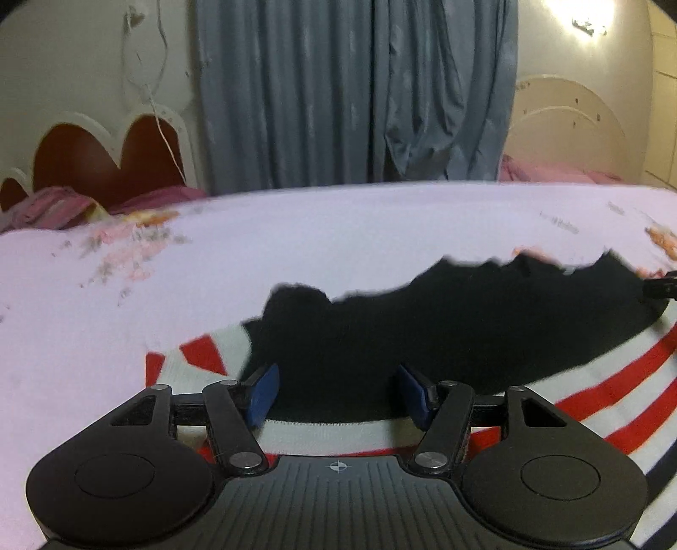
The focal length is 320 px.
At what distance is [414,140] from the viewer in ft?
4.285

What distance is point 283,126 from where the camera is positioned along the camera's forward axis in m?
1.223

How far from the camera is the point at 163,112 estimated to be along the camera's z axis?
1.104 metres

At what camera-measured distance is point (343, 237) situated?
29.9 cm

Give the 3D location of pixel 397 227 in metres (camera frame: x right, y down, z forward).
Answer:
(0.059, -0.067, 0.316)

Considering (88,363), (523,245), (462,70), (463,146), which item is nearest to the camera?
(88,363)

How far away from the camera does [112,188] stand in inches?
47.41

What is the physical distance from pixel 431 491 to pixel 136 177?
1.642 meters

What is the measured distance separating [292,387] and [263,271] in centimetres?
12.6

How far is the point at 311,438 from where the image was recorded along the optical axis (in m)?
0.138

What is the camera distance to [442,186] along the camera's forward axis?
42.1 centimetres

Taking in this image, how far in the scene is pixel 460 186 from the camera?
423 millimetres

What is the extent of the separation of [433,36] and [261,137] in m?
0.919

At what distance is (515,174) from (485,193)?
4.371 feet

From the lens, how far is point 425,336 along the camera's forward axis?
0.602ft

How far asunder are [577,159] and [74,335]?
2379mm

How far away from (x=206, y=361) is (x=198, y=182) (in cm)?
141.9

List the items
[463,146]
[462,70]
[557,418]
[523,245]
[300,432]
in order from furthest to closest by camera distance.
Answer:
[463,146], [462,70], [523,245], [300,432], [557,418]

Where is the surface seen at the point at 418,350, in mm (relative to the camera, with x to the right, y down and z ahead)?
(44, 33, 175)

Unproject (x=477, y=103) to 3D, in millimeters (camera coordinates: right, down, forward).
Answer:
(636, -883, 1180)

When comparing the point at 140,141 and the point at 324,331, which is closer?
the point at 324,331

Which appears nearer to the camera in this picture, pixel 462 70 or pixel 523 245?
pixel 523 245

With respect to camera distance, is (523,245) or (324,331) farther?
(523,245)
